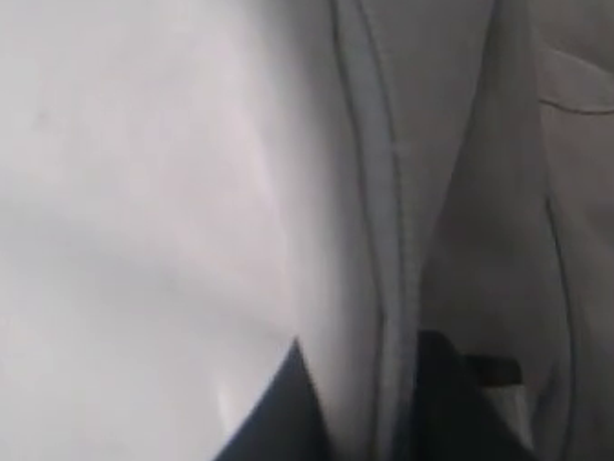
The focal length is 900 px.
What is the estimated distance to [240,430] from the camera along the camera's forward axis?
0.092 metres

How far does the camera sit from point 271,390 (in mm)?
100

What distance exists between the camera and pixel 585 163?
0.281 m

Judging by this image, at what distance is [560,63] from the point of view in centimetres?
28.7

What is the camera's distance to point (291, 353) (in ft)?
0.358

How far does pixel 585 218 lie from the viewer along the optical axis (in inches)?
10.87

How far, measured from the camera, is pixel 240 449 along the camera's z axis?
89mm
